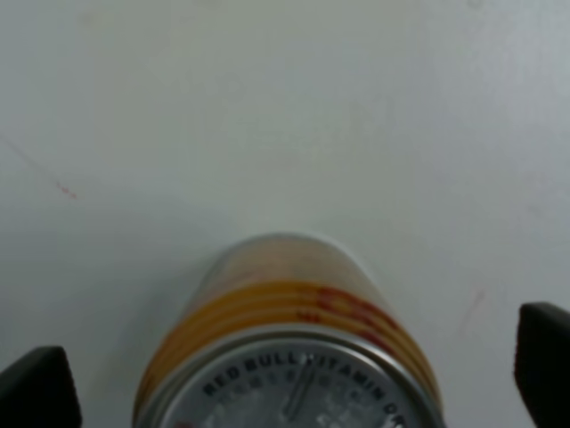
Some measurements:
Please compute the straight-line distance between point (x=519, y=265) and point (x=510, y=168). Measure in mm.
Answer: 31 mm
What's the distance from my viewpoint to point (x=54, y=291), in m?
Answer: 0.178 m
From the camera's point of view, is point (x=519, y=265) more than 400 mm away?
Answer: no
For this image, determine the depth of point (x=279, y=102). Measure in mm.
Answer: 174 mm
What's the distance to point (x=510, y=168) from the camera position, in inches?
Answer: 6.9 in
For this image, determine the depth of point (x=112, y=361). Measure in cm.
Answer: 18.0 cm
